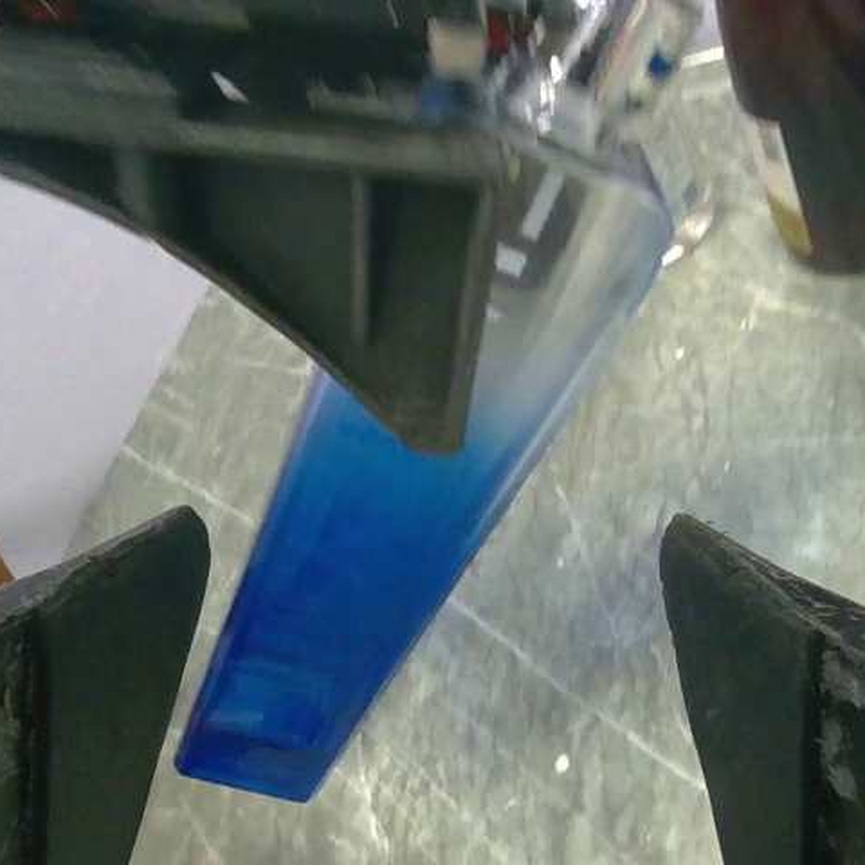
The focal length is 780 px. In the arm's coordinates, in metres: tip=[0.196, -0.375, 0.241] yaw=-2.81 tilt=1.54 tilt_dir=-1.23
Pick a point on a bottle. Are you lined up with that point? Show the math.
Bottle: at (822, 54)
Where the gripper would land if it went straight down: (737, 788)
Gap right in the picture ≈ 0.117 m
Gap up in the picture ≈ 0.233 m
Picture right, in the arm's axes = (cos(yaw), sin(yaw)) = (cos(-2.81), sin(-2.81)) = (-0.946, -0.326)
Picture up, in the arm's axes = (-sin(yaw), cos(yaw)) = (0.326, -0.946)
Move = gap right × picture right + gap up × picture up = 0.117 × (-0.946, -0.326) + 0.233 × (0.326, -0.946) = (-0.035, -0.259) m
Target = tip + move = (0.196, -0.375) + (-0.035, -0.259) = (0.161, -0.634) m
Distance to move = √((-0.035)² + (-0.259)²) = 0.261 m
Lined up (within 0.02 m)? 0.261 ≥ 0.02, so no
